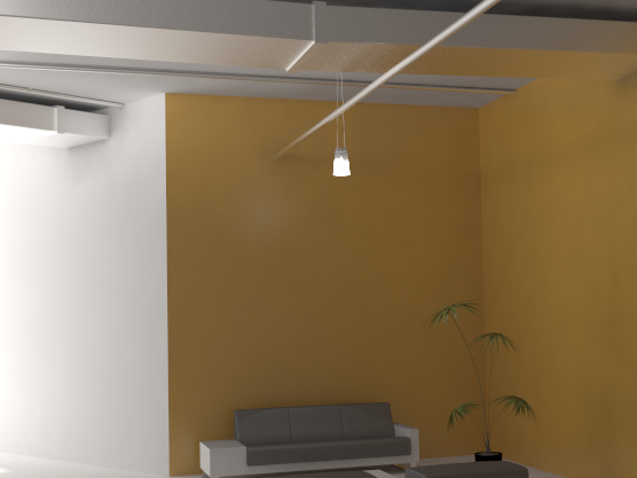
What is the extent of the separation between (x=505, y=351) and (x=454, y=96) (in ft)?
10.6

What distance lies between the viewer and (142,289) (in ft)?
40.7

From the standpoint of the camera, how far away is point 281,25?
26.5 ft

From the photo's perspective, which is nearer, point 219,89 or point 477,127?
point 219,89

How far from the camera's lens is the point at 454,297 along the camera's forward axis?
12955mm

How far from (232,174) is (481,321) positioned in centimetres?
371

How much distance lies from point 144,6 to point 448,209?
615 centimetres

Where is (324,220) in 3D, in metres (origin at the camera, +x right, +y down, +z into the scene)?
(0.08, -0.23, 12.60)

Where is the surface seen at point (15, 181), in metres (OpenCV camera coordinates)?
(-4.25, -0.80, 14.67)

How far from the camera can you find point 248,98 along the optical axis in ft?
40.9

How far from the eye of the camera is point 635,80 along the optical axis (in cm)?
962

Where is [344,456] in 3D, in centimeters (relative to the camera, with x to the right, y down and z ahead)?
(29, 243, 1132)

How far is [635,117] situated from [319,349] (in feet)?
16.0

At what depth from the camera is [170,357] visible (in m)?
12.0

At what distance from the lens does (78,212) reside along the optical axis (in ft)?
44.2

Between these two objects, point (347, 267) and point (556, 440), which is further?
point (347, 267)

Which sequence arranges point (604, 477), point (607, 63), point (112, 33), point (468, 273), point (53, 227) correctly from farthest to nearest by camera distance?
point (53, 227), point (468, 273), point (604, 477), point (607, 63), point (112, 33)

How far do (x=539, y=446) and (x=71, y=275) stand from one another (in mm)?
6390

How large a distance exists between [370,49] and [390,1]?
559mm

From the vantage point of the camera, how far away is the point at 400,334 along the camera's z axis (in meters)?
12.7

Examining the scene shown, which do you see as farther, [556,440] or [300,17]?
[556,440]

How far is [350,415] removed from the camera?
12.1m

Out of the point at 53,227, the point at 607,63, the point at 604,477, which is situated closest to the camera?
the point at 607,63
